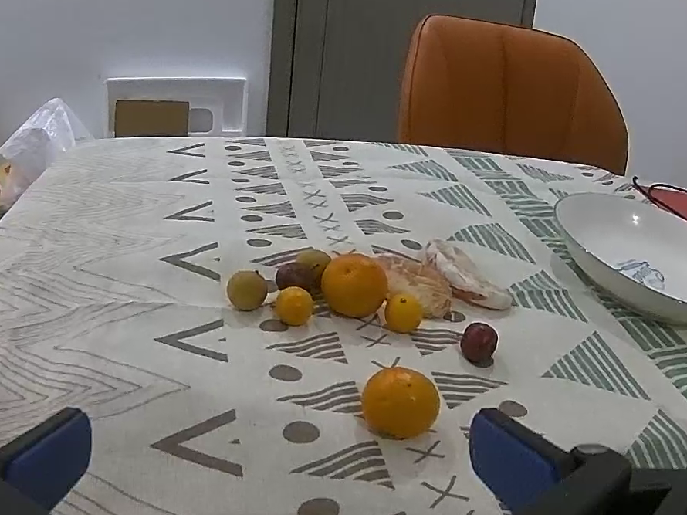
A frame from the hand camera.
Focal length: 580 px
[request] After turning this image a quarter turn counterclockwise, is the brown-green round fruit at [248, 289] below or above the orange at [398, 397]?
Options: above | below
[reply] below
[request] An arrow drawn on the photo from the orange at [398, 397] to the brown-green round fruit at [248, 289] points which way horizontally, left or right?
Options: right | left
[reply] left
